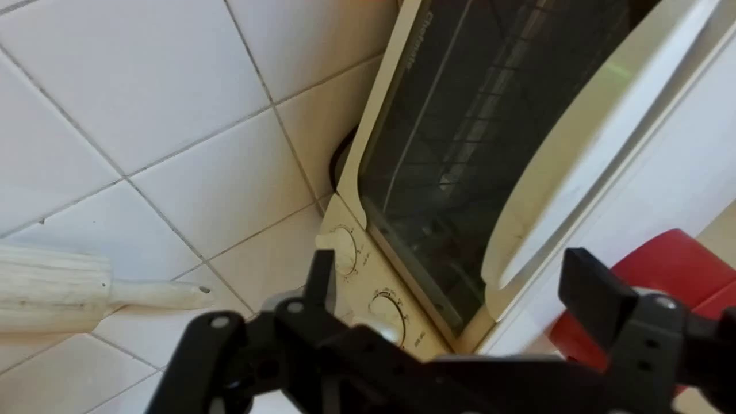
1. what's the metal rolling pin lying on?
the rolling pin looks wooden, not metal, and it's on white tiles.
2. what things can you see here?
a toaster oven, a wooden rolling pin, something red, white tiles and a black gripper
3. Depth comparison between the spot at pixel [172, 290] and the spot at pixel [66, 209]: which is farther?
the spot at pixel [172, 290]
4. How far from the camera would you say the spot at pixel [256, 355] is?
roughly 11.1 centimetres
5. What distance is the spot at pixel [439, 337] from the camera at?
roughly 28.6 centimetres
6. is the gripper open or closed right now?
it's open
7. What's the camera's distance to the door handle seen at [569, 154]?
roughly 16.7 centimetres
